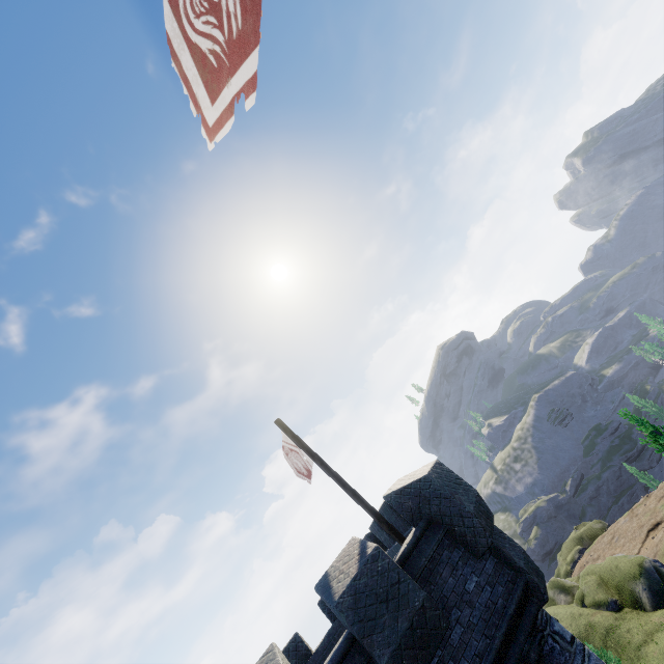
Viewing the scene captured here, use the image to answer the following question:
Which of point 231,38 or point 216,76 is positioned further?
point 216,76

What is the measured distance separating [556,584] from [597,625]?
10.9 m

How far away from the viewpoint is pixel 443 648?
6.18 meters

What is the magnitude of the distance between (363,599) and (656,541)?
5862cm

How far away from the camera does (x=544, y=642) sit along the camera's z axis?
665 cm

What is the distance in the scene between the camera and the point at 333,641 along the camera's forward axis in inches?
531

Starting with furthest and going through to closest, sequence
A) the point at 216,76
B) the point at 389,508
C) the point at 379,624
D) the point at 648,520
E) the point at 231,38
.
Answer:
the point at 648,520 → the point at 389,508 → the point at 379,624 → the point at 216,76 → the point at 231,38

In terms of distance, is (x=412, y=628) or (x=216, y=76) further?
(x=412, y=628)

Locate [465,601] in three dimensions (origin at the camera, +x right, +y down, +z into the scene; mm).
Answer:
(2671, 5395, 6652)

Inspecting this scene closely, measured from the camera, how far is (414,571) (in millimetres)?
6902

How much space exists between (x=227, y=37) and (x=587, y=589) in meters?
53.3

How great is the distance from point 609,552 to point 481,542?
66.1 m

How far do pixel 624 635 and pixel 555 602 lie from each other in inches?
547

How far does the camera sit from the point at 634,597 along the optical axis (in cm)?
3139

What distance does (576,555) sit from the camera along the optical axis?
5844 centimetres

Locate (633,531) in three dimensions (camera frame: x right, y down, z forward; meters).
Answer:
(44.94, 29.78, 49.50)

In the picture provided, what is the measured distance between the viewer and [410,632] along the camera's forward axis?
596cm

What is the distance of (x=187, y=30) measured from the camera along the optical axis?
300 cm

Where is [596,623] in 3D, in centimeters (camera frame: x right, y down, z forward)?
(2612, 2879, 3284)

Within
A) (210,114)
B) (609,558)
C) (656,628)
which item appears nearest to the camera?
(210,114)

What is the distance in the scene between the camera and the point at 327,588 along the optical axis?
6.79 meters

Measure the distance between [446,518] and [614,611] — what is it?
42225 millimetres

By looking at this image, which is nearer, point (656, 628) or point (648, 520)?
point (656, 628)
